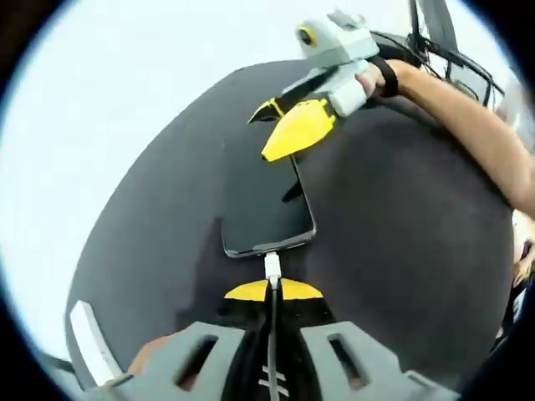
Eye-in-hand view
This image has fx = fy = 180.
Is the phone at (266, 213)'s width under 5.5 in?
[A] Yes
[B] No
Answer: A
